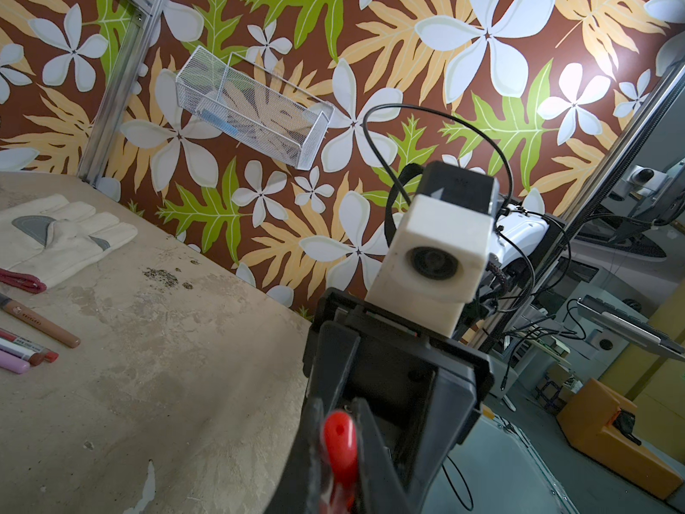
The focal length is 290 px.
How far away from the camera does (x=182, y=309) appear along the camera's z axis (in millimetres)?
464

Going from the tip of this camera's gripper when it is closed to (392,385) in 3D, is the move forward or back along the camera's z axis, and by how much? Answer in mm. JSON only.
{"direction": "forward", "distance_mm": 60}

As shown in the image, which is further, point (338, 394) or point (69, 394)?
point (69, 394)

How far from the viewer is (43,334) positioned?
0.996ft

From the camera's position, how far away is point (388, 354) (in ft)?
0.486

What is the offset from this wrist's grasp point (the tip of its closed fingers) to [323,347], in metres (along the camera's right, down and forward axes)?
(-0.006, -0.009, 0.045)

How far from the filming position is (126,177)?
0.705 meters

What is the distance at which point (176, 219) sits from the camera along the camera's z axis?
2.366ft

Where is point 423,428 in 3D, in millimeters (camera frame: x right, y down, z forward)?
(34, 67, 122)

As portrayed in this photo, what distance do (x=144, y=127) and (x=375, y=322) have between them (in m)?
0.788

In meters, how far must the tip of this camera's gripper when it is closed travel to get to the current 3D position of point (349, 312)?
0.070

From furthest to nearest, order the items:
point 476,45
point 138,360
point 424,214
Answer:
point 476,45 → point 138,360 → point 424,214

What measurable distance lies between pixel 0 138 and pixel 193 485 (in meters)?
0.658

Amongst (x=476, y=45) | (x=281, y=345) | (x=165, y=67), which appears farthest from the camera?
(x=165, y=67)

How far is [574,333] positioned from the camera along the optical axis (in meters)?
0.717

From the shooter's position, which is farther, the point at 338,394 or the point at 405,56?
the point at 405,56

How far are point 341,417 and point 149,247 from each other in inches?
24.37

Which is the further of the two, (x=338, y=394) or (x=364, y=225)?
(x=364, y=225)

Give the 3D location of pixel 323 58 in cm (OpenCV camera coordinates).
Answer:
(-4.1, -40.4, 62.3)

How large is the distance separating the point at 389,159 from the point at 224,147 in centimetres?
39.0

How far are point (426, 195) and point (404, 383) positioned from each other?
0.093m

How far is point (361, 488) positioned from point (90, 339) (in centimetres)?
40.5

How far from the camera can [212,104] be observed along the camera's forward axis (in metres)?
0.553

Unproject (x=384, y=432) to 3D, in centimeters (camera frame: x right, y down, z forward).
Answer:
(2.2, 8.6, 15.1)

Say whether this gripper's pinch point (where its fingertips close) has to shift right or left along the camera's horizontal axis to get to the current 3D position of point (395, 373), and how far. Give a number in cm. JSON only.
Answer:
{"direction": "right", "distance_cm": 3.1}

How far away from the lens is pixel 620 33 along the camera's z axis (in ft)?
1.937

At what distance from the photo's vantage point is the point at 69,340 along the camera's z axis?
0.307 m
